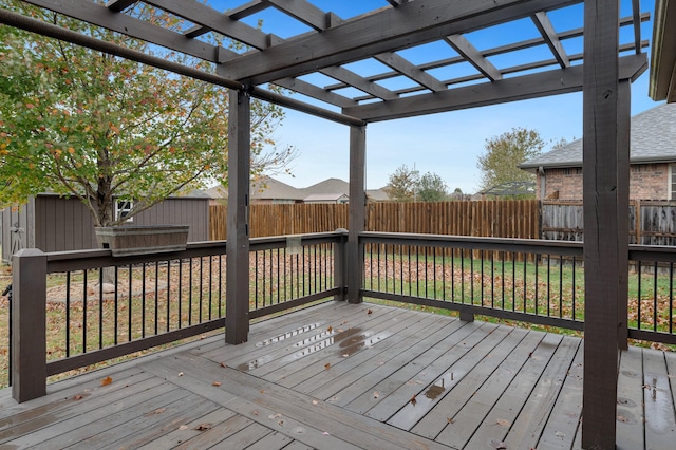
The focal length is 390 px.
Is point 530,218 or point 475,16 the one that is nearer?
point 475,16

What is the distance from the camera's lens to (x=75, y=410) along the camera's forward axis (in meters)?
2.23

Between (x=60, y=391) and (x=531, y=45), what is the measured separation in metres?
4.08

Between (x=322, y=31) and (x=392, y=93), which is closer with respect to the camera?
(x=322, y=31)

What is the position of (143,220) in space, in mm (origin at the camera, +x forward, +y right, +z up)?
(9961, -4985, 122)

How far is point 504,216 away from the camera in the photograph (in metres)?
8.37

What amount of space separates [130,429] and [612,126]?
2.80 meters

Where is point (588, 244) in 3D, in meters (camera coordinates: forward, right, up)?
(1.87, 1.20, -0.09)

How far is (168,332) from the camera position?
3115mm

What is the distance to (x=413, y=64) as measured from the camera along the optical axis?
352cm

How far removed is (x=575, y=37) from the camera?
2.91 m

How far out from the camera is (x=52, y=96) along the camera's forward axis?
436cm

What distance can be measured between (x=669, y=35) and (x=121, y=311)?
19.7 feet

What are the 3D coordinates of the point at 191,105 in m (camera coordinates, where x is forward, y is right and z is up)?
(5.86, -2.20, 1.80)

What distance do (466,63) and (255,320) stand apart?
337 centimetres

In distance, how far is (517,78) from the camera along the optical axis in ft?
11.9

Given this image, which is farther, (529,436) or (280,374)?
(280,374)

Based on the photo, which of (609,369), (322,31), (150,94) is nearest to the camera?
(609,369)

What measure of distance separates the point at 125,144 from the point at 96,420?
4.00 m

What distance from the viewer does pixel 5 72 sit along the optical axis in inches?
163

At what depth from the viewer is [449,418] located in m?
2.19

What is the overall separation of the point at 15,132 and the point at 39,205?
507 cm

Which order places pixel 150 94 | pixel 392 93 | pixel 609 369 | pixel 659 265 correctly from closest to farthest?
1. pixel 609 369
2. pixel 392 93
3. pixel 150 94
4. pixel 659 265
